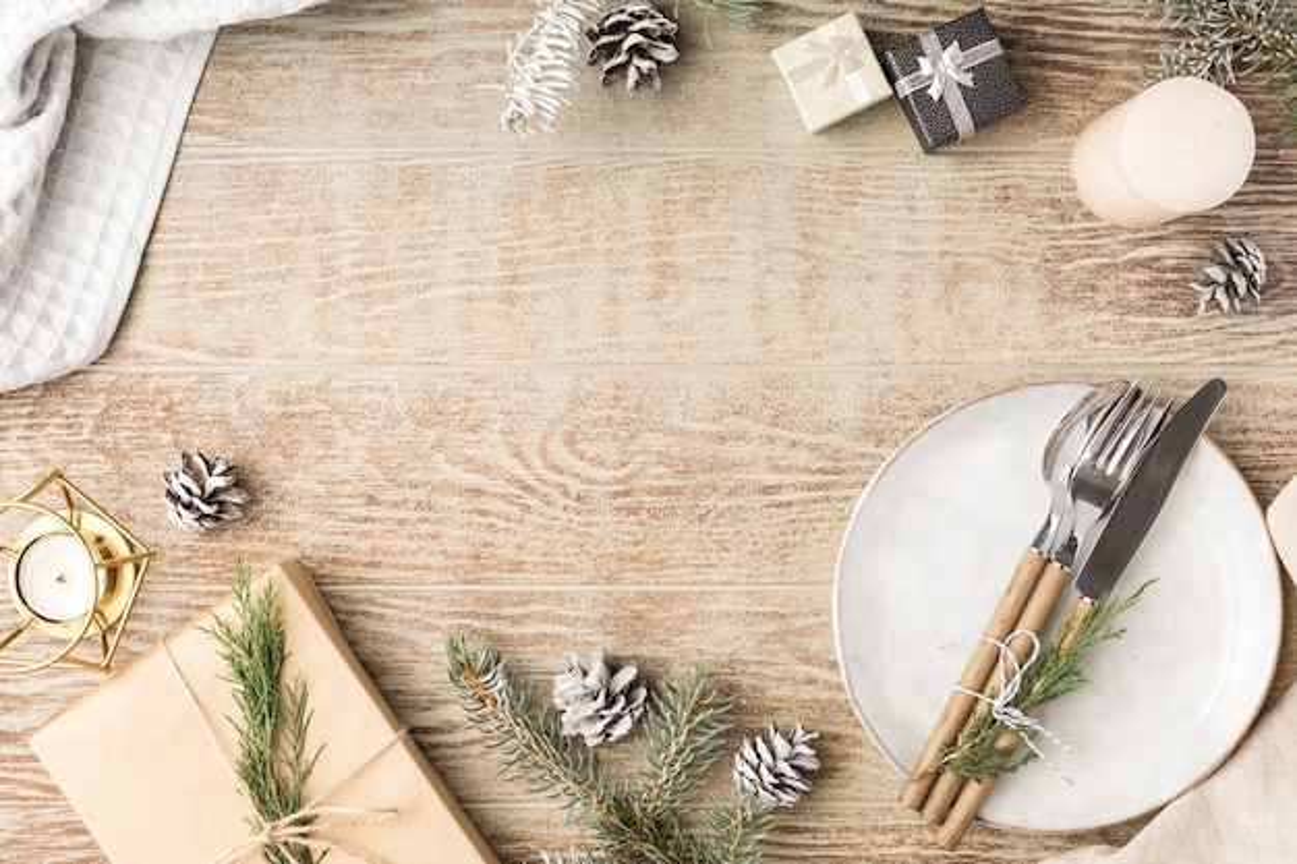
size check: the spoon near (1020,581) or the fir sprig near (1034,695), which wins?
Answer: The spoon
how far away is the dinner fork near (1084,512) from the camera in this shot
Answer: 73.6 cm
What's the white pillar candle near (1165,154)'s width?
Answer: 5.3 cm
